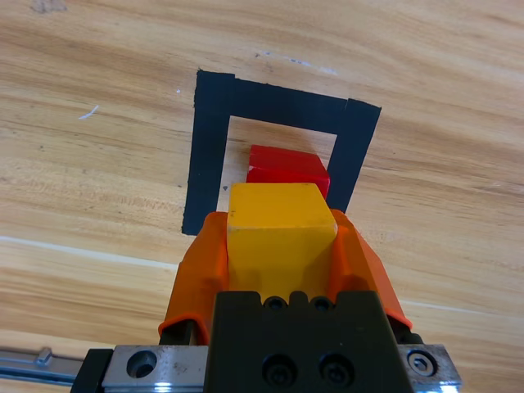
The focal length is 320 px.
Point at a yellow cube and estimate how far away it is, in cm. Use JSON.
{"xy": [281, 229], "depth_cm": 11.6}
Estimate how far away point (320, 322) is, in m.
0.075
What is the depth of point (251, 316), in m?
0.076
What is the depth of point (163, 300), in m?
0.241
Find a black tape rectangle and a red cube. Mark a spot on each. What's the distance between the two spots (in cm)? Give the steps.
Black tape rectangle: at (206, 124), depth ≈ 18.3 cm
Red cube: at (287, 170), depth ≈ 15.5 cm
Offset across the image ≈ 5.3 cm
Depth offset = 18.3 − 15.5 = 2.8 cm
Straight-line distance = √(offset across the image² + depth offset²) = √(5.3² + 2.8²) = 6.0 cm
